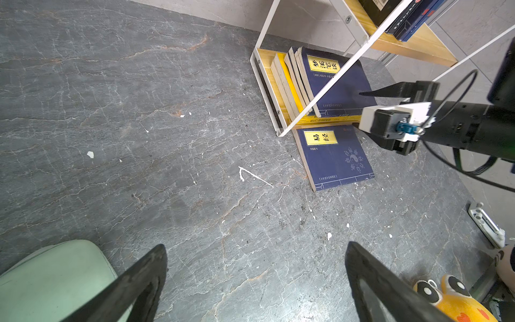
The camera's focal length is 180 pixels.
[request] Is the blue book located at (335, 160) within the 20 centimetres mark from the gripper's fingertips when measured in a straight line?
[reply] No.
[request] Would the fingertips end up beyond the yellow cover label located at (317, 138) if the gripper moved forward exactly 10 centimetres?
[reply] No.
[request] Toward which side of the picture must the yellow cover label be pushed to come into line with the gripper?
[reply] Left.
